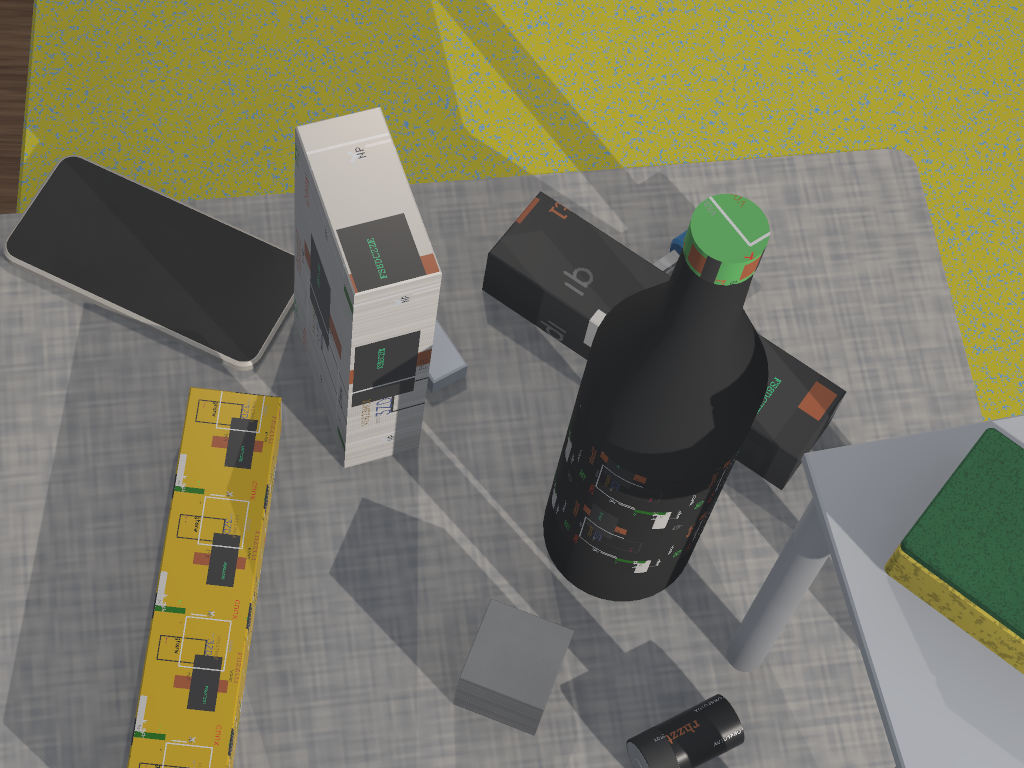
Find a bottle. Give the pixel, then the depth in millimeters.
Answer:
(661, 413), 870 millimeters

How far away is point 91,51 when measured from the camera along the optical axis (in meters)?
1.158

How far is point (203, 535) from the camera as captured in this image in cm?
100.3

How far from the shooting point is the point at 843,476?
847 mm

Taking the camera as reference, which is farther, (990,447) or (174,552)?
(174,552)

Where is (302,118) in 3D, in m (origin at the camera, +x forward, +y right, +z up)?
(1.152, -0.113, 0.144)

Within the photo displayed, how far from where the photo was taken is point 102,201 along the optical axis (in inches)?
43.64

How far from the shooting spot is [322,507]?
1.054 meters

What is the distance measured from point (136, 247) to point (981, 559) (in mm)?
494

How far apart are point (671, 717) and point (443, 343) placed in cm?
22.4

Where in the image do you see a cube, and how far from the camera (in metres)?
(512, 666), 0.984 metres

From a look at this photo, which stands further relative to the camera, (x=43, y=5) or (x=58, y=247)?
(x=43, y=5)

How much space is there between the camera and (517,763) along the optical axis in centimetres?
100.7

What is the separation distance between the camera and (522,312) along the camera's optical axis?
3.630ft

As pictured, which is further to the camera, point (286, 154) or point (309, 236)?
point (286, 154)

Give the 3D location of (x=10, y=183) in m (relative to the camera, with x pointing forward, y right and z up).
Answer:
(1.860, -0.438, 0.175)

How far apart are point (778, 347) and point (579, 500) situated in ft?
0.526

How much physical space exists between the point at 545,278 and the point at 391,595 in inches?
7.01

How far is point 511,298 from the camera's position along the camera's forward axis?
1.102 m
